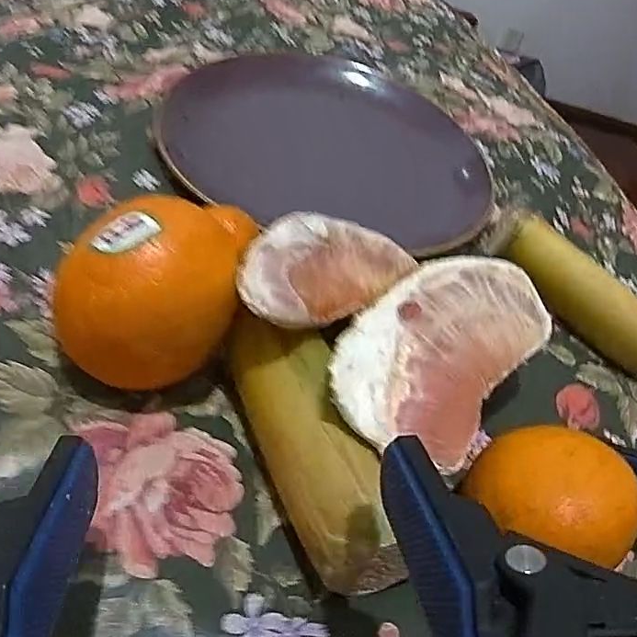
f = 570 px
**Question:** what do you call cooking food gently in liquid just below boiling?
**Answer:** simmering

**Question:** Give your best guess for how wide the stickered orange near (x=142, y=291) is. A rough figure will do.
**Answer:** 6 cm

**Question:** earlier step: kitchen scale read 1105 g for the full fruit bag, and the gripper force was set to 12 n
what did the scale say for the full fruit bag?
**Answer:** 1105 g

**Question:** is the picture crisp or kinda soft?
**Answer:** a bit soft and smeary

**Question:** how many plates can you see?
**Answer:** there's just one plate.

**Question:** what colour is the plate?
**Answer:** it's a dark greyish purple.

